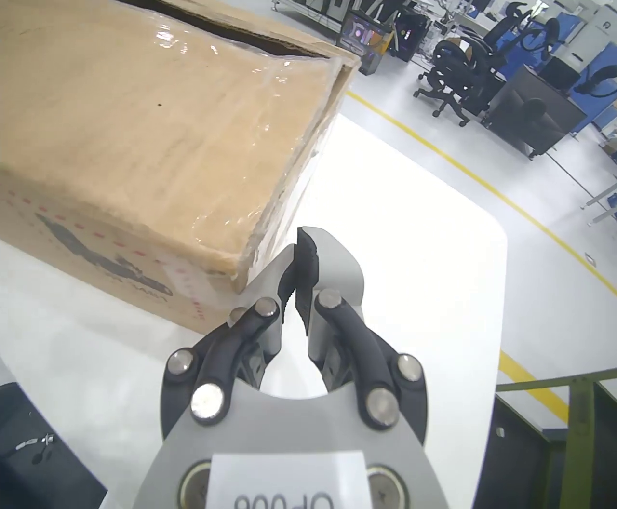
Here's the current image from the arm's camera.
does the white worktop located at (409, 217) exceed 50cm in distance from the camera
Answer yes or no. No
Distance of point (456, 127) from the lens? About 231.9cm.
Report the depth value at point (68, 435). Somewhere near 15.2cm.
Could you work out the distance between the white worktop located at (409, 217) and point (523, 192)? ~262.3cm
